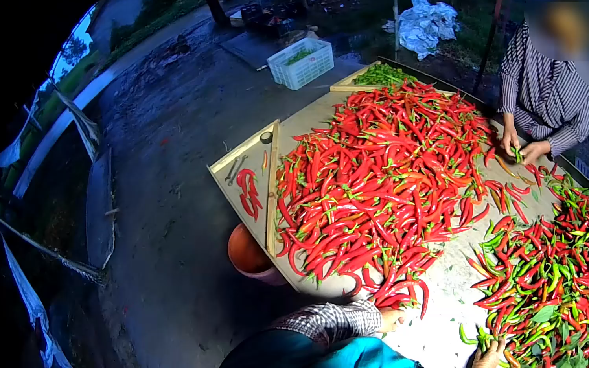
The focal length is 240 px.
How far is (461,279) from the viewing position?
551 mm

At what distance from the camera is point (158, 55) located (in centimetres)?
482.2

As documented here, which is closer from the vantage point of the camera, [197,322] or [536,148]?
[536,148]

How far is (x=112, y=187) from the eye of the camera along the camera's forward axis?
7.901 feet

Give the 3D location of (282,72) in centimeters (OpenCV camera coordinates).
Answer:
(-15.1, -115.7, 234.8)

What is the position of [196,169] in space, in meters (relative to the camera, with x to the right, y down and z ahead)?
(-0.895, -0.130, 2.070)

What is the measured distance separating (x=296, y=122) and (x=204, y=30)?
5.77 metres

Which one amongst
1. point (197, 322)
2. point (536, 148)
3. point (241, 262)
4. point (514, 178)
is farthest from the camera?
point (197, 322)

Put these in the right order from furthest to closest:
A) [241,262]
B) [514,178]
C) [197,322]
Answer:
[197,322] > [241,262] > [514,178]

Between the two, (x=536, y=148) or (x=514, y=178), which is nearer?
(x=536, y=148)

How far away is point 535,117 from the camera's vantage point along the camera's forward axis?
1.855ft

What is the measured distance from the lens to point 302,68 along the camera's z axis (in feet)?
7.30

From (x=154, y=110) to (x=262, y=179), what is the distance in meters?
3.19

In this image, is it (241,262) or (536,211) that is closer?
(536,211)

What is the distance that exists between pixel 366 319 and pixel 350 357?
0.25 meters

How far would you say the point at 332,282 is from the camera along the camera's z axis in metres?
0.66

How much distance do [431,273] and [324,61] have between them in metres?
2.35

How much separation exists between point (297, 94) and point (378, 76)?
1392 mm

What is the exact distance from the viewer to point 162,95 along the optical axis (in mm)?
3401

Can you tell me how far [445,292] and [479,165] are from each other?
19.33 inches

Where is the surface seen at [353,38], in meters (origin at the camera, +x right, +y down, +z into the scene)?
(1.086, -2.892, 4.055)

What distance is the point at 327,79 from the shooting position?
97.56 inches

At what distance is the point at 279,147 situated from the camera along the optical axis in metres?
1.02
